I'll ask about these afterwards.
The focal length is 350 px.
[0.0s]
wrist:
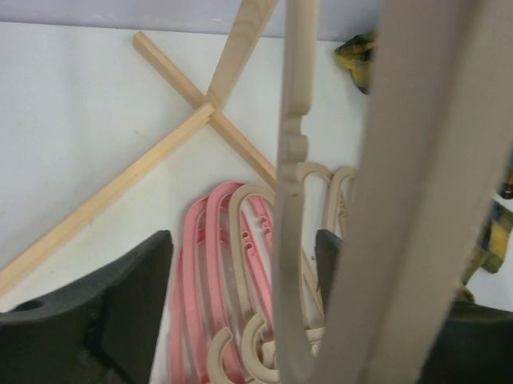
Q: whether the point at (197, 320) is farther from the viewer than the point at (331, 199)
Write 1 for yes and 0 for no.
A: 0
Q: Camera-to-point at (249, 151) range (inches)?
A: around 17.3 inches
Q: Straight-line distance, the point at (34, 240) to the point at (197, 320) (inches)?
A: around 7.7 inches
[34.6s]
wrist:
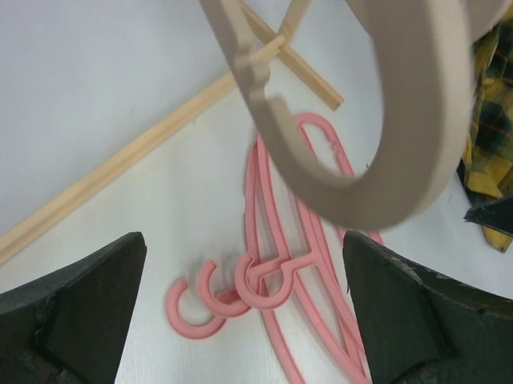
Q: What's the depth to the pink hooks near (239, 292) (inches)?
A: around 16.4 inches
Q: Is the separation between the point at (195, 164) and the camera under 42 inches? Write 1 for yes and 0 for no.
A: 1
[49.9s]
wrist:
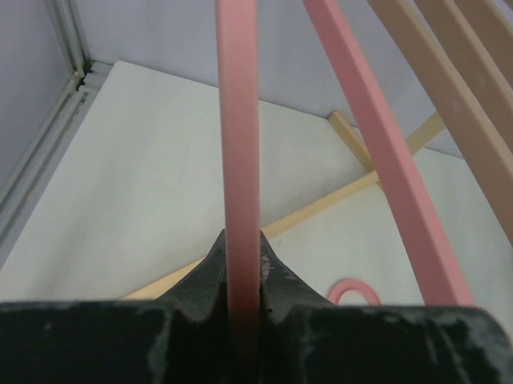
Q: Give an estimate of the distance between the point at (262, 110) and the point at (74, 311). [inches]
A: around 23.3 inches
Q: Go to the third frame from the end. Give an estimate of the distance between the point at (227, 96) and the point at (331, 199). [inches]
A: around 7.7 inches
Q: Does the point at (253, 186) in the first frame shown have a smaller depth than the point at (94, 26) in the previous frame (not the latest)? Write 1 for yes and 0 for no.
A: 1
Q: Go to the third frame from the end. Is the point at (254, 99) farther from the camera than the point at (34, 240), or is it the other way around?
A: the point at (254, 99)
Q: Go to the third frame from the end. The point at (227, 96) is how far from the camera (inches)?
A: around 15.6 inches
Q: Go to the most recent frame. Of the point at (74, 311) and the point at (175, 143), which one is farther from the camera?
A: the point at (175, 143)
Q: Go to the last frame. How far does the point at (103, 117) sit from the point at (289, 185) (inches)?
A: around 12.2 inches
